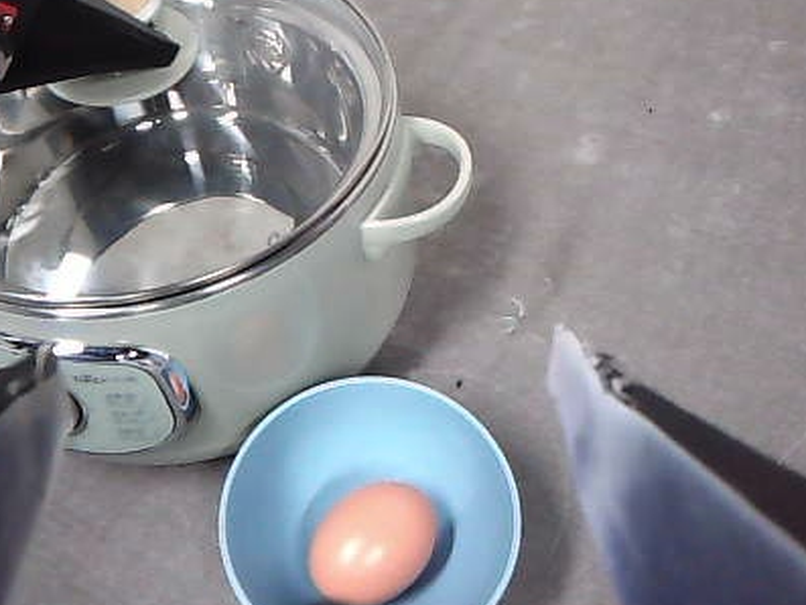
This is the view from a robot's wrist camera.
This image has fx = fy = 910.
What width must the gripper clear to close on the egg?
Answer: 5.9 centimeters.
how far away is the plate at (262, 490) from the egg at (376, 543)
Answer: 5.5 centimeters.
